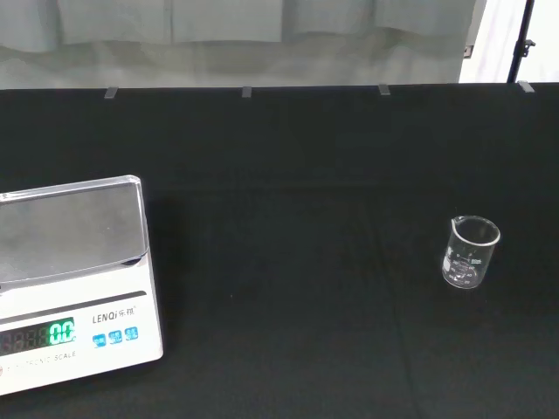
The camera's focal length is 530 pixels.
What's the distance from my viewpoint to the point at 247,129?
95.2 centimetres

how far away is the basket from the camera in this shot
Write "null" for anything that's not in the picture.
null

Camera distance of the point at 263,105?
101.8 centimetres

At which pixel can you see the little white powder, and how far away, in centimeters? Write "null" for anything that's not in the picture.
null

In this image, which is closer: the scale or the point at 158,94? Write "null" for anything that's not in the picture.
The scale

